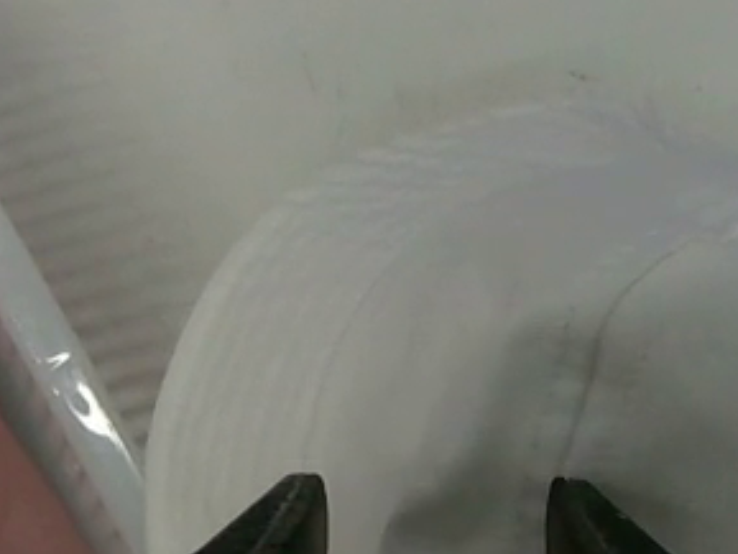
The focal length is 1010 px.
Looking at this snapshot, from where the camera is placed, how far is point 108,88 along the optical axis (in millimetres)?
370

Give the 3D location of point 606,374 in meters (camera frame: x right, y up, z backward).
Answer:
(0.038, -0.015, -0.156)

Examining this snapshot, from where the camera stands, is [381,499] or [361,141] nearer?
[381,499]

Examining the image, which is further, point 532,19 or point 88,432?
point 532,19

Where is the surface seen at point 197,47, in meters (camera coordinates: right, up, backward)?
(-0.061, 0.082, -0.374)

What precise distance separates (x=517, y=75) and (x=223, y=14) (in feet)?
0.360

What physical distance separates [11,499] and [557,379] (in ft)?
0.688

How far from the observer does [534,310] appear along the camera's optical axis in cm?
15.8

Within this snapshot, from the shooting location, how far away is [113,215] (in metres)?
0.362

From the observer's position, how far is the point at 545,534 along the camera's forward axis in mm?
138

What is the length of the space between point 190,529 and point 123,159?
0.713 feet

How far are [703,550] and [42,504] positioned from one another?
233mm

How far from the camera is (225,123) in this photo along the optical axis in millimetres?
370

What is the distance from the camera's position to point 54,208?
36.1 centimetres

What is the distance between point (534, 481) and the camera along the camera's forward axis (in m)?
0.155

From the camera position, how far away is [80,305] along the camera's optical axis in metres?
0.356

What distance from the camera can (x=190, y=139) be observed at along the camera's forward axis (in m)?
0.368

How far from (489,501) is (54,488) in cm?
21.5

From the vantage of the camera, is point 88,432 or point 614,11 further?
point 614,11

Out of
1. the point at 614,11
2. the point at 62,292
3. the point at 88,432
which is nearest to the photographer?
the point at 88,432

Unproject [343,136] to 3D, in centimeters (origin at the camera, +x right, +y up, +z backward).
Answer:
(-0.9, 5.0, -37.2)

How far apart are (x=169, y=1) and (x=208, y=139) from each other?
0.173 feet

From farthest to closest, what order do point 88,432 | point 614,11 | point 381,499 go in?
point 614,11 → point 88,432 → point 381,499
